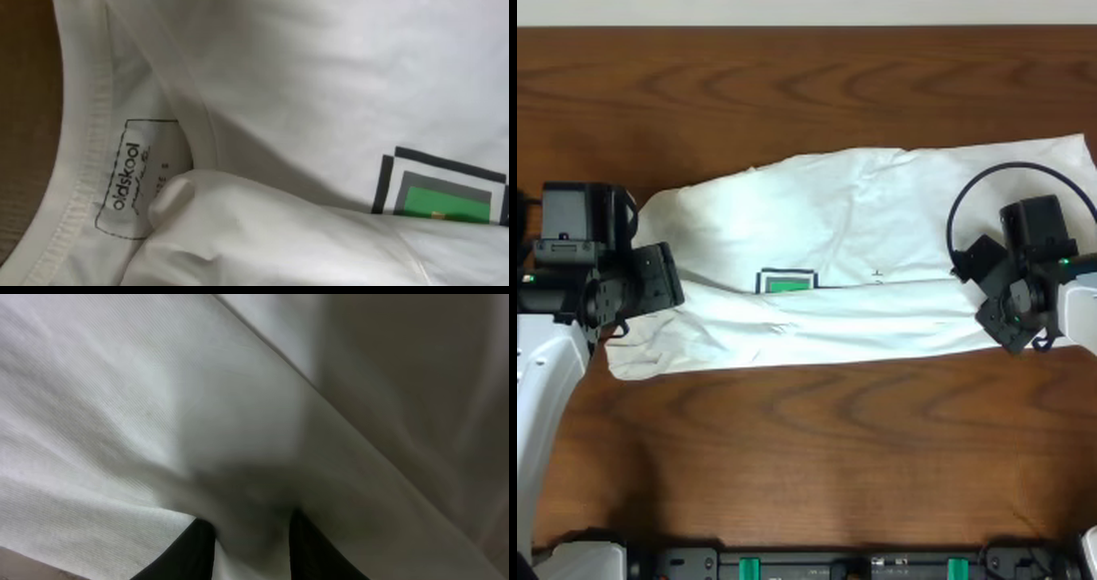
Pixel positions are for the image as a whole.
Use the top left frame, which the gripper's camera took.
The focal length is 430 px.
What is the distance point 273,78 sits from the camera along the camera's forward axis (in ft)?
0.728

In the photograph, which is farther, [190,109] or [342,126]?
[342,126]

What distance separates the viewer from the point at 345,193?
23.4 cm

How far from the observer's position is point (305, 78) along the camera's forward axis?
0.227 metres

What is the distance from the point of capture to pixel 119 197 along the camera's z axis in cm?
19.7

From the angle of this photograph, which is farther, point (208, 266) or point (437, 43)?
point (437, 43)

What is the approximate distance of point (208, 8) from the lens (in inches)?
8.29

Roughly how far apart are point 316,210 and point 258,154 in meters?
0.040

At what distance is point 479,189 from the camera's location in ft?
0.847

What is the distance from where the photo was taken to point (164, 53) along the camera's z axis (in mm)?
204

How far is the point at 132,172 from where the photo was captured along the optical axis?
199 mm

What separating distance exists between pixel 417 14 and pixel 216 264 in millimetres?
172

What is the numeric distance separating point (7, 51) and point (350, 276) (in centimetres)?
19.2

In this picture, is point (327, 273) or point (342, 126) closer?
point (327, 273)

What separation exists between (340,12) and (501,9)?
99 millimetres

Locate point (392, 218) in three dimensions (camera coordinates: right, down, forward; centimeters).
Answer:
(7.3, 4.1, 23.9)

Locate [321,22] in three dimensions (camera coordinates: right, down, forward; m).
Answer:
(0.033, -0.062, 0.230)
